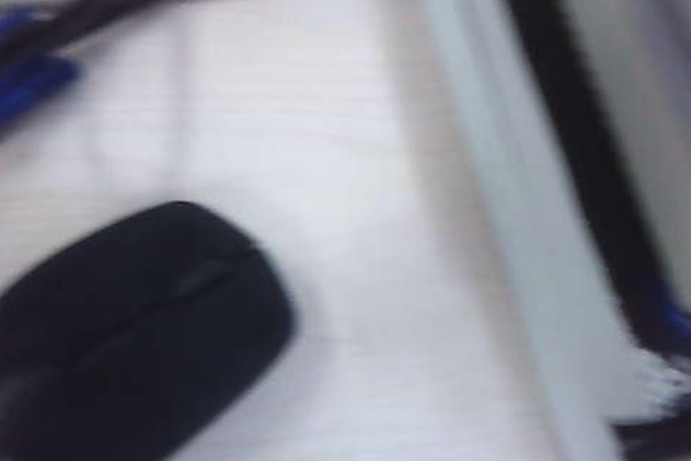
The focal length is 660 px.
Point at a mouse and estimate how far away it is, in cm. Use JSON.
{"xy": [112, 358], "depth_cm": 15.9}
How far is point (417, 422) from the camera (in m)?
0.198
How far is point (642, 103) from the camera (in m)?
0.173
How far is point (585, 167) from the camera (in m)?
0.181
